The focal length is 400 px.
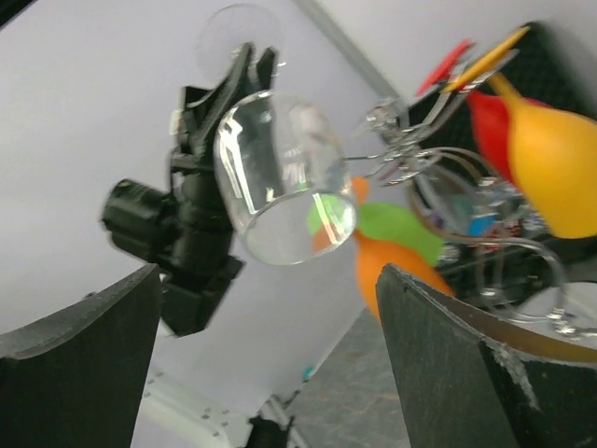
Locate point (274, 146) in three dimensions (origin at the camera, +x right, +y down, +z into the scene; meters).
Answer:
(-0.012, -0.038, 0.199)

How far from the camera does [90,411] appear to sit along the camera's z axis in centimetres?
8.7

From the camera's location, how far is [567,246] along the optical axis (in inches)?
22.00

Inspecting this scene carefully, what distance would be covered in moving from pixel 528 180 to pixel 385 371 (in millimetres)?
451

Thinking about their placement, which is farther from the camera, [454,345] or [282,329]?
[282,329]

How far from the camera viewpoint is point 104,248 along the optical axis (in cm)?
79.3

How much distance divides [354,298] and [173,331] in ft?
2.083

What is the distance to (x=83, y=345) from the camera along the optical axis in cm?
8.4

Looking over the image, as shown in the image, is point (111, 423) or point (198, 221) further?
point (198, 221)

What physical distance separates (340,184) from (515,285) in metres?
0.505

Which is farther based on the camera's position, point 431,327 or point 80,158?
point 80,158

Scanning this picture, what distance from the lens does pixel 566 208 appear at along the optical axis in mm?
340

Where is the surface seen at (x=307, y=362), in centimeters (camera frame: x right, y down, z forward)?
(1.9, 32.2, 93.9)

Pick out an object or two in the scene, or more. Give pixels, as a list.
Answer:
- silver wire rack [412,144]
- orange glass [576,168]
- clear glass [285,187]

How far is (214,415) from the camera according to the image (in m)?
0.557

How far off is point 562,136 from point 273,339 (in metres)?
0.717

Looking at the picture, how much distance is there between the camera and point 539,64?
0.657 metres

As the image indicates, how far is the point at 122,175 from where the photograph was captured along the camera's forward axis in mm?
807
